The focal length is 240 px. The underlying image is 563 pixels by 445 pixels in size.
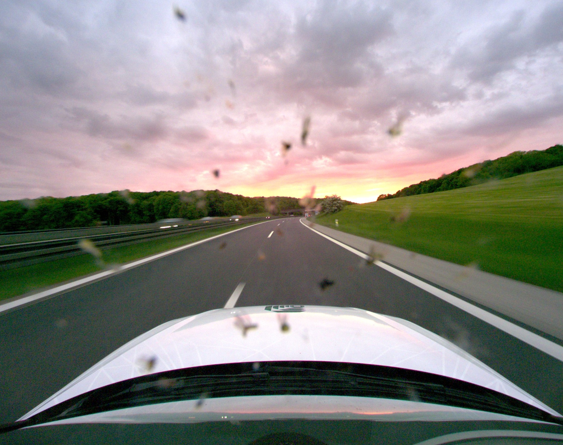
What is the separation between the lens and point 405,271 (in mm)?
6239

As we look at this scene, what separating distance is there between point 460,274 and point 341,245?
5967 mm

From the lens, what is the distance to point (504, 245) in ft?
25.5

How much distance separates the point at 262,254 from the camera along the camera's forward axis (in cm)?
931

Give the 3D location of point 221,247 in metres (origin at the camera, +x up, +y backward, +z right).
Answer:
(-1.16, -11.38, -2.82)

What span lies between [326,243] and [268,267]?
6122 mm

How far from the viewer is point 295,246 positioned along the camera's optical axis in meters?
11.5

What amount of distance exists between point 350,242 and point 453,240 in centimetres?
432

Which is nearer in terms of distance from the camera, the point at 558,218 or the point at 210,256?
the point at 210,256

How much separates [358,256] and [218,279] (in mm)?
5070

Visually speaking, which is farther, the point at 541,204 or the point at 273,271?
the point at 541,204

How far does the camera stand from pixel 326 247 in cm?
1099

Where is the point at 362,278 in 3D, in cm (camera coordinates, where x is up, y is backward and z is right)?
(-129, -578, 189)

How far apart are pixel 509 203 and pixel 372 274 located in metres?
22.4

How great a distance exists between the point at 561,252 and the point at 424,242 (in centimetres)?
364

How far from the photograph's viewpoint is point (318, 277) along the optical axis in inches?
232

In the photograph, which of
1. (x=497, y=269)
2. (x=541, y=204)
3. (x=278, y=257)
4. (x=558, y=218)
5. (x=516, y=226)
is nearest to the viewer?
(x=497, y=269)

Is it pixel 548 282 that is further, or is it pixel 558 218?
pixel 558 218

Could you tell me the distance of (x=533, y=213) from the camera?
13.9m

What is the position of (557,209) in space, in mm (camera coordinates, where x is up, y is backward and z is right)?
(743, -14008, 15915)

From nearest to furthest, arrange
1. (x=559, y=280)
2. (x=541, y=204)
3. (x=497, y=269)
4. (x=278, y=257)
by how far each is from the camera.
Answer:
(x=559, y=280) < (x=497, y=269) < (x=278, y=257) < (x=541, y=204)

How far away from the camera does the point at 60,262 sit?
23.7 feet

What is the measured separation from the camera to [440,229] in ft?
41.2
